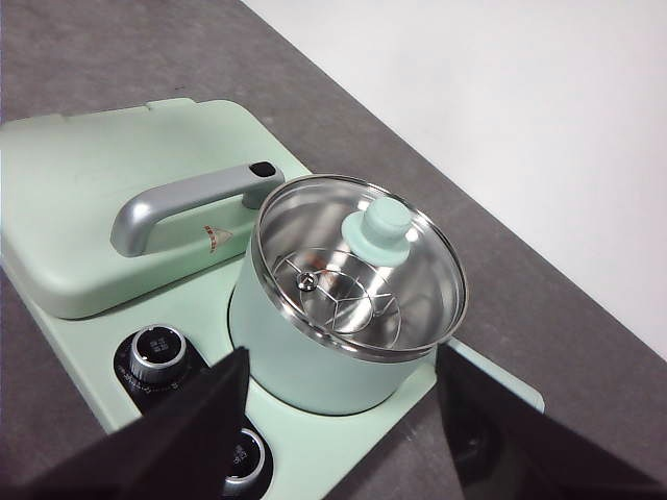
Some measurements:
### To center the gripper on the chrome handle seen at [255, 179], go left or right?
Left.

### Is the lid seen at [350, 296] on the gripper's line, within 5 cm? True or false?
False.

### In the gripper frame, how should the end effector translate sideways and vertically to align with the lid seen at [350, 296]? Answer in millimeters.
7 mm right, 101 mm down.

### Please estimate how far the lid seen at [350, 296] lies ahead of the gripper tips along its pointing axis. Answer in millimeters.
Approximately 234 mm.

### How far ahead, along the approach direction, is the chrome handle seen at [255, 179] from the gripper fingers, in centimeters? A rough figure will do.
Approximately 26 cm.

